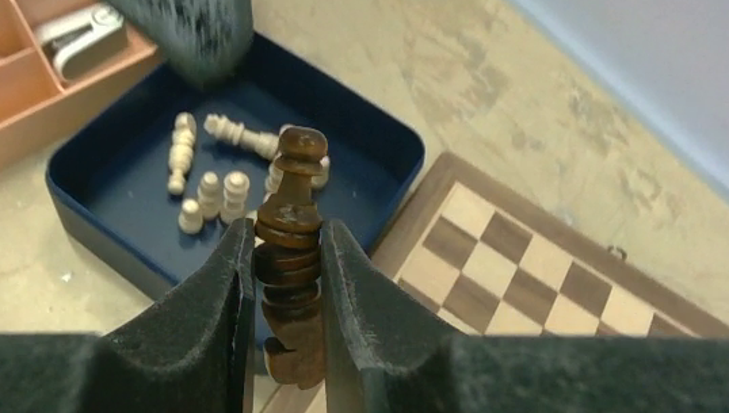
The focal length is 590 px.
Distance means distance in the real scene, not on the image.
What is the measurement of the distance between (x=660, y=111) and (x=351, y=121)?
12.12 inches

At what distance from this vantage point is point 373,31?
52.9 cm

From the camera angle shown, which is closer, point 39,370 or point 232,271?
point 39,370

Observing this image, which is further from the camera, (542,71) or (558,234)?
(542,71)

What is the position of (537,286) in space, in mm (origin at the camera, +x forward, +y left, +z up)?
(410, -113, -52)

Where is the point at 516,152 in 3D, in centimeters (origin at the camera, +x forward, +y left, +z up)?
(49.8, -12.3, 4.5)

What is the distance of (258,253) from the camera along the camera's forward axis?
0.14 meters

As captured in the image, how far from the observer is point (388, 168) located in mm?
449

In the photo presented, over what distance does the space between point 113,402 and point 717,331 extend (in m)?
0.47

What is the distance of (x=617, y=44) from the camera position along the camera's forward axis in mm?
563

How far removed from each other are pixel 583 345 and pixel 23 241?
39.8 cm

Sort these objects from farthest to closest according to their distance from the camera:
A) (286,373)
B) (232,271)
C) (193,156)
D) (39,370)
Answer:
(193,156), (286,373), (232,271), (39,370)

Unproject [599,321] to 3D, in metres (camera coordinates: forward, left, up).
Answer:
(0.408, -0.152, -0.075)

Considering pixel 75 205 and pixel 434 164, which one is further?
pixel 434 164

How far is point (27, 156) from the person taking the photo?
38.6 cm

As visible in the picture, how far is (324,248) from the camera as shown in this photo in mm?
125

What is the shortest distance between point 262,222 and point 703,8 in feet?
1.61

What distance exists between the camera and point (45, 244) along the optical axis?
1.187 ft

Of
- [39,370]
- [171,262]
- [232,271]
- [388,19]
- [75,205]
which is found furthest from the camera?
[388,19]

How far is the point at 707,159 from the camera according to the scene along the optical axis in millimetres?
551

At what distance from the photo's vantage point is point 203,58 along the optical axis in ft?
0.31

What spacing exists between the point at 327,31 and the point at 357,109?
132mm

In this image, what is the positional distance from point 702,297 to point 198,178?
383mm
